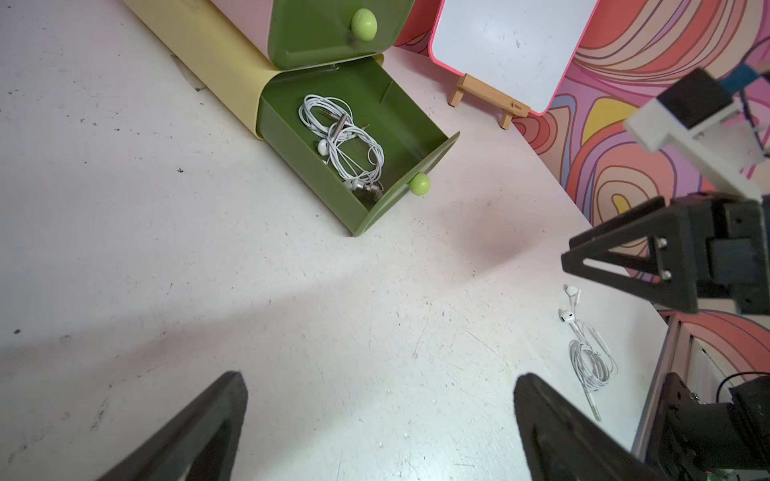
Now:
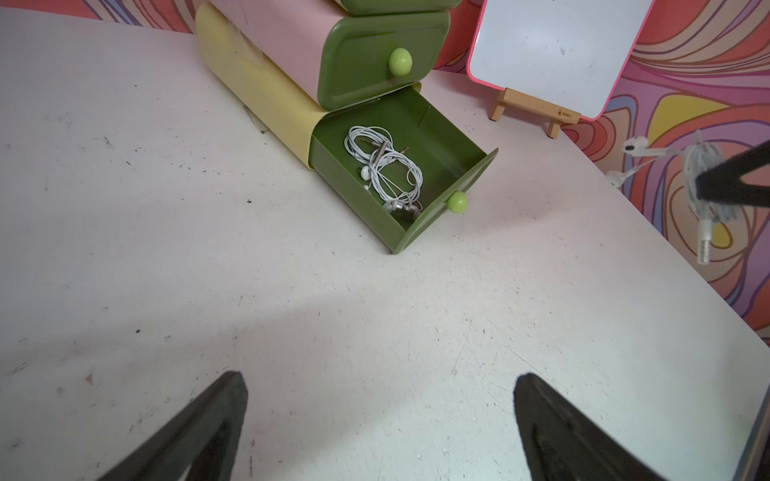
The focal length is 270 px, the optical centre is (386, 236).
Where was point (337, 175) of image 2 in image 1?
[291, 146]
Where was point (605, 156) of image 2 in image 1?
[548, 150]
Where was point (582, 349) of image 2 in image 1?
[528, 326]
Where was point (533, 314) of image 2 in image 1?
[487, 295]
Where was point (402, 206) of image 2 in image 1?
[363, 185]
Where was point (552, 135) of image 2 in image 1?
[504, 126]
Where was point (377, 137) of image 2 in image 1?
[335, 109]
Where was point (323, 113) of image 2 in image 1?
[274, 72]
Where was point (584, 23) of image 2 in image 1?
[538, 19]
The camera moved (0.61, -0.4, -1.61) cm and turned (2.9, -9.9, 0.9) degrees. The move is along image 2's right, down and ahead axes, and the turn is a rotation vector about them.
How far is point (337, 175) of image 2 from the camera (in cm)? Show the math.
Same point in image 1: (291, 146)
Lens distortion: small
With the camera's turn undone = (291, 146) rotated by (-2.9, 9.9, -0.9) degrees = (341, 166)
Shift in y = 166 - 175 = -9 px, too small to triangulate
Depth ≈ 26.9 cm
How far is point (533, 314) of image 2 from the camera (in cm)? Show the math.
Same point in image 1: (487, 295)
Lens distortion: small
With the camera's turn undone = (487, 295) rotated by (-2.9, 9.9, -0.9) degrees = (547, 313)
Shift in x = 547 - 533 = 14 px
Pixels from centre = 547 - 386 = 161 px
Depth = (focal length × move right - pixels from centre × move ahead) / shift = (270 × 0.61 - 161 × (-1.61)) / 14 = (164.7 - (-259.21)) / 14 = 423.91 / 14 = 30.3 cm
